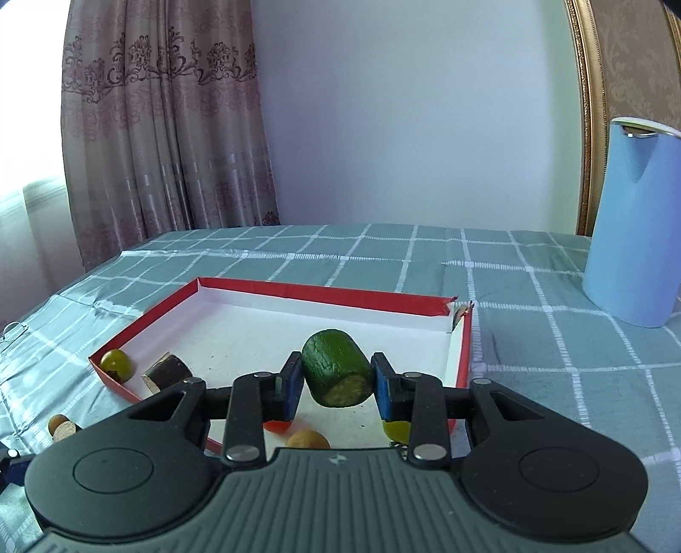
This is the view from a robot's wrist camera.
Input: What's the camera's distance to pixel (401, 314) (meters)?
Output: 0.298 m.
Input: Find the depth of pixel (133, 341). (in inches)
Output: About 11.5 in.
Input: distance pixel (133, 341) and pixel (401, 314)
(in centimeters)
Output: 28.5 cm or so.
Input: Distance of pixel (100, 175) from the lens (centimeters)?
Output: Roughly 79.6 cm from the viewpoint.
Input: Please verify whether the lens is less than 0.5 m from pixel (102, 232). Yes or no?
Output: no
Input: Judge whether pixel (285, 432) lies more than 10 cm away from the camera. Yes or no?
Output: yes
